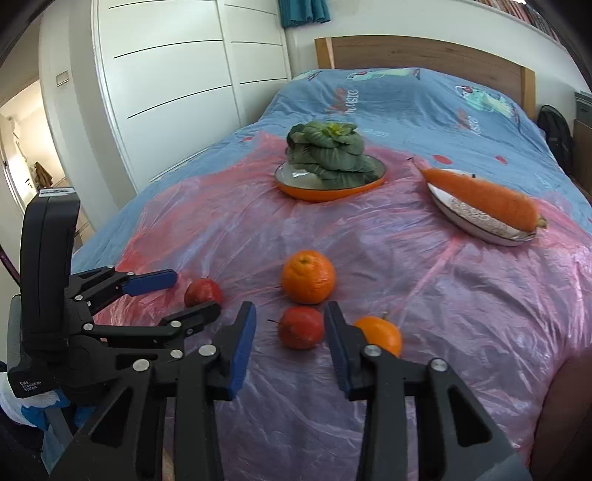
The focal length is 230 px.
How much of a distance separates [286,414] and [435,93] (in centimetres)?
104.5

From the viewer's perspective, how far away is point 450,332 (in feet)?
0.414

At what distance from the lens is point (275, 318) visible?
0.571 ft

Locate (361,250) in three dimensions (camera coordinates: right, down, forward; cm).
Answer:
(6.8, 0.2, 20.6)

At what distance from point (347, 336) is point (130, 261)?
274 mm

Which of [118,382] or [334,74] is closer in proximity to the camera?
[118,382]

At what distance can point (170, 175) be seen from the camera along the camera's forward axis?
51.0 centimetres

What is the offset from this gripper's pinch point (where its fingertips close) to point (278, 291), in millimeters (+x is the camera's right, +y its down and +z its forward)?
(-10, 0, 62)

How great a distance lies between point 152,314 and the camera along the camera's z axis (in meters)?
0.175

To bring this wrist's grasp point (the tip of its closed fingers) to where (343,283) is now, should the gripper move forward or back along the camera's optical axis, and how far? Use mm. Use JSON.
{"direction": "forward", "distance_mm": 57}

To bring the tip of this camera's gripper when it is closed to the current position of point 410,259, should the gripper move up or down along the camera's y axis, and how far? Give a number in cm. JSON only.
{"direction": "up", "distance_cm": 2.7}

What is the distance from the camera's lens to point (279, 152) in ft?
1.377

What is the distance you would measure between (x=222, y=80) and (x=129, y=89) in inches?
20.66

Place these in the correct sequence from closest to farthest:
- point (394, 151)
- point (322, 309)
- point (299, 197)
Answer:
point (322, 309) → point (299, 197) → point (394, 151)

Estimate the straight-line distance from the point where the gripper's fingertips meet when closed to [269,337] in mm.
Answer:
48

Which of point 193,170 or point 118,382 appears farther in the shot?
point 193,170

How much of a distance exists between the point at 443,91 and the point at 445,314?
982 millimetres

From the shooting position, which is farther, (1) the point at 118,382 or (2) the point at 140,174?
(2) the point at 140,174

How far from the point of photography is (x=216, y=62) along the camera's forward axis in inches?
32.85

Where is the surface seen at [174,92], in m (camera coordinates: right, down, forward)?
(-0.503, -0.683, 0.729)

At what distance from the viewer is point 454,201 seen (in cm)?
22.5

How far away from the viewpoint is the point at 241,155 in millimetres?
497

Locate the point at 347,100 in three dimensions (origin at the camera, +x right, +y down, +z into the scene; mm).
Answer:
(244, -614, 780)

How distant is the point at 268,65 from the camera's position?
3.814 feet

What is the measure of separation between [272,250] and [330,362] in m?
0.123

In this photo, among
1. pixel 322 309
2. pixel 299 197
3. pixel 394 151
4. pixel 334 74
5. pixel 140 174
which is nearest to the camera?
pixel 322 309

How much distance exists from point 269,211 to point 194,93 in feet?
3.158
